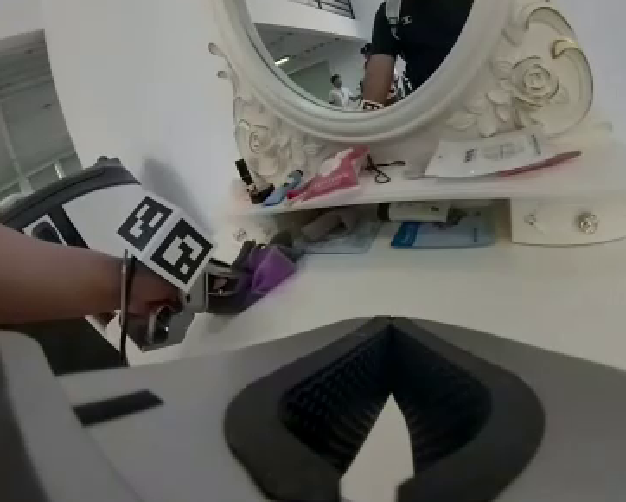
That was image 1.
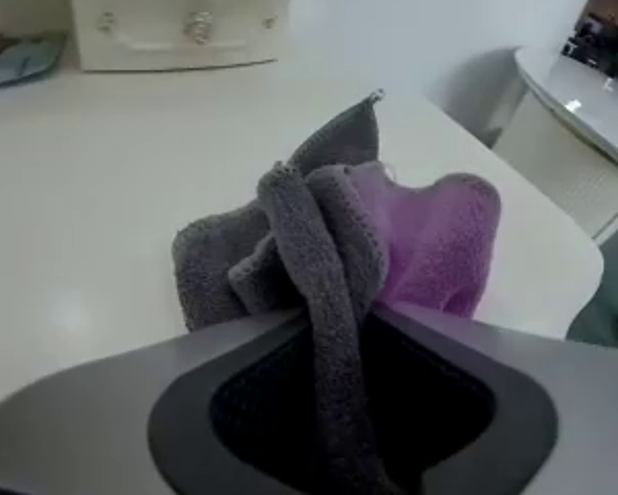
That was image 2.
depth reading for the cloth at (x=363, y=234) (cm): 10
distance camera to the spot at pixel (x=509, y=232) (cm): 18
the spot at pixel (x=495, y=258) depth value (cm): 17
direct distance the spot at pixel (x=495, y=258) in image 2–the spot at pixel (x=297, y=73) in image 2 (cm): 22
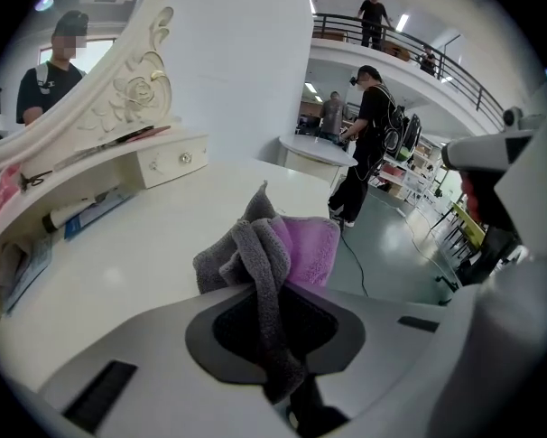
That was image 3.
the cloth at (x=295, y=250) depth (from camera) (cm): 12
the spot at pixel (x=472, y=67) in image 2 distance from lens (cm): 65
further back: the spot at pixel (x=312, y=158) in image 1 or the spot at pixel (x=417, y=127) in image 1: spot at pixel (x=312, y=158) in image 1
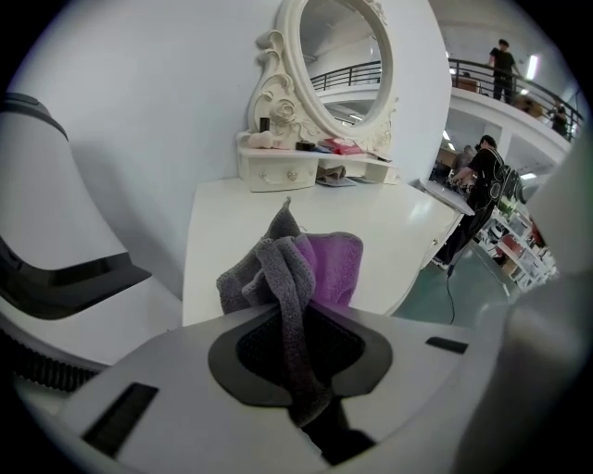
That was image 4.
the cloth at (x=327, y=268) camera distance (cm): 12
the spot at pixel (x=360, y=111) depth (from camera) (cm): 44
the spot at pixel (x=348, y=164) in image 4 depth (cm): 51
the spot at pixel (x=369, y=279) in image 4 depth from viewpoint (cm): 16
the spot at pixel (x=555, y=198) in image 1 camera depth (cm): 20
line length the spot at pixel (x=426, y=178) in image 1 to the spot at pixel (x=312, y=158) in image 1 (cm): 25
